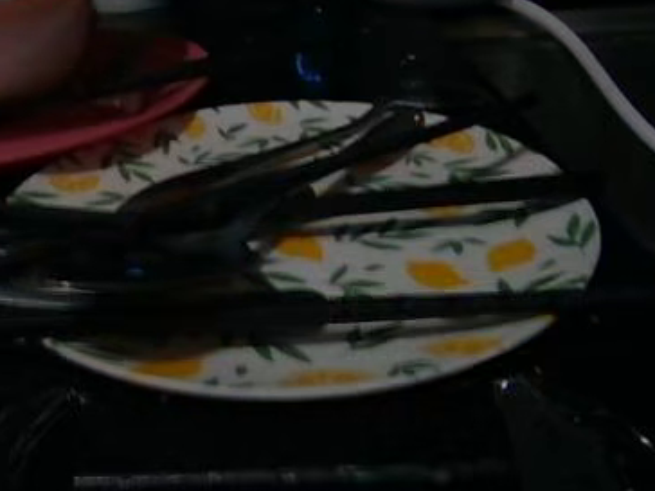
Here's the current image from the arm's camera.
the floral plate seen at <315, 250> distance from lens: 8.9 inches
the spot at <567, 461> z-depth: 3.6 inches
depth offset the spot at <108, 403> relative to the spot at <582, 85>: -16.0 inches
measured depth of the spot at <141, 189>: 10.5 inches
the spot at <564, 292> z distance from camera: 7.8 inches
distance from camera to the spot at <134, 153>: 11.5 inches
